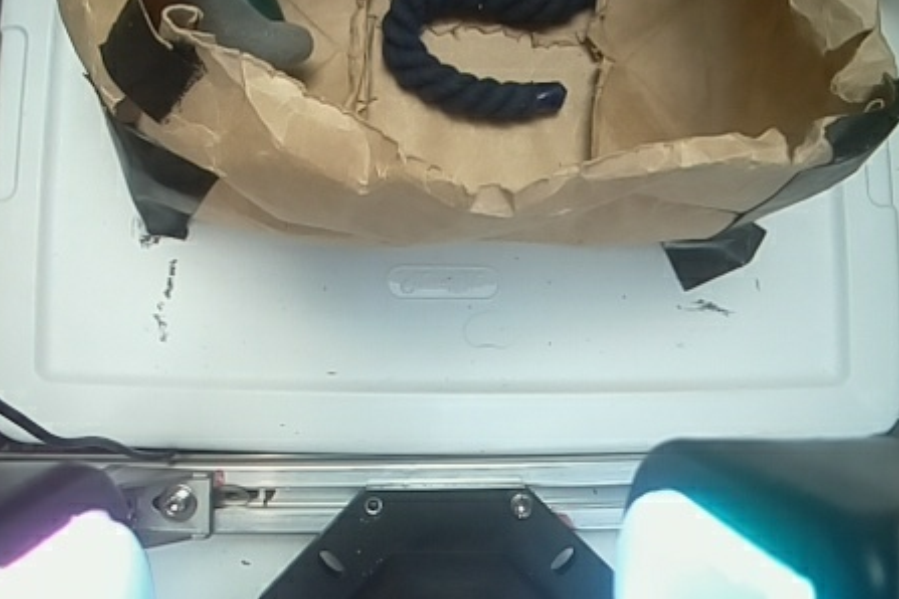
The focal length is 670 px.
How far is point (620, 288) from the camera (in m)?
0.29
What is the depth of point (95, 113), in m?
0.30
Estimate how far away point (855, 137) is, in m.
0.17
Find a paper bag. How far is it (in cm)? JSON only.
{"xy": [723, 61], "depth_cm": 28.3}
